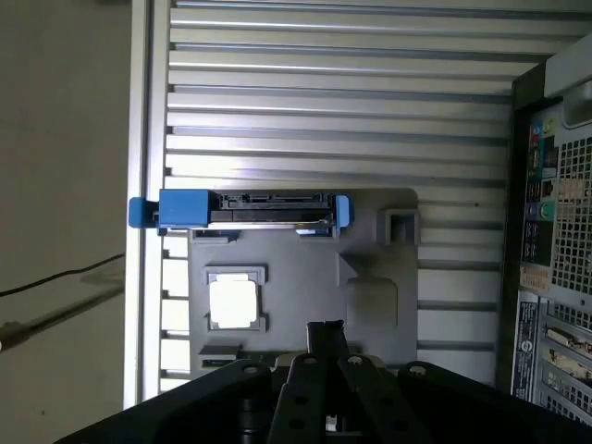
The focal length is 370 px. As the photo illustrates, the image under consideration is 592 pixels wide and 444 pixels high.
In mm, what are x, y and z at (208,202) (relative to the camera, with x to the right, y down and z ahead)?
(-46, -13, 193)

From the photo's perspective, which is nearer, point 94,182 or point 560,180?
point 560,180

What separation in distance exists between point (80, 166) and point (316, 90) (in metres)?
1.094

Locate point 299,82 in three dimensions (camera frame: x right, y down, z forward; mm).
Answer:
(4, -136, 344)

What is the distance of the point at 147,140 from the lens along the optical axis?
0.354m

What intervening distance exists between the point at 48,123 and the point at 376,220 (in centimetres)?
124.5

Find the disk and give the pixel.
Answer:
(269, 209)

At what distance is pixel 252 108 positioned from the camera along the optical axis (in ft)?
1.139

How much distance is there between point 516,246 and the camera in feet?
1.087

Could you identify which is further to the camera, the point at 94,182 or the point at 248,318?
the point at 94,182

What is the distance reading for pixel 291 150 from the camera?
346 millimetres

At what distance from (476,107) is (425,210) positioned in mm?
108

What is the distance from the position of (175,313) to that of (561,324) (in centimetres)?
33.2

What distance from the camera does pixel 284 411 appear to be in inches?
3.17

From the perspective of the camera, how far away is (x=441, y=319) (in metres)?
0.349

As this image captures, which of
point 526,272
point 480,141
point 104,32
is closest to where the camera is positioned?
point 526,272

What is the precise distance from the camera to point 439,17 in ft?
1.110

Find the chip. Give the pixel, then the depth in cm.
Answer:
(233, 302), 33.1 cm

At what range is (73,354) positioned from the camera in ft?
3.911
